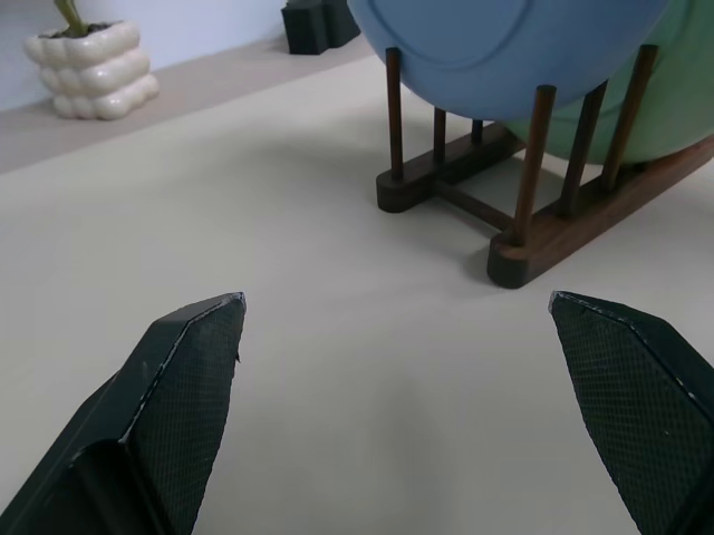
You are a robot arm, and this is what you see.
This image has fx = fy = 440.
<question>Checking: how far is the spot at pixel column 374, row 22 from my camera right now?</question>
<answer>23.2 cm</answer>
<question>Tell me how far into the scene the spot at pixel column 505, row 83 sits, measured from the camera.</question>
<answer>19.2 cm</answer>
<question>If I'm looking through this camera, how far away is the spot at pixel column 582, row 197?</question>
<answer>24.6 cm</answer>
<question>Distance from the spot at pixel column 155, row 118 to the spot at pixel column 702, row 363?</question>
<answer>50.8 cm</answer>
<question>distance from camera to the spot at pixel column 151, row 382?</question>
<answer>6.2 cm</answer>
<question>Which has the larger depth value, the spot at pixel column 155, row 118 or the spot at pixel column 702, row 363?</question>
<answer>the spot at pixel column 155, row 118</answer>
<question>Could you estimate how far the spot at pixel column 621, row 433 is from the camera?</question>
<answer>7.6 cm</answer>
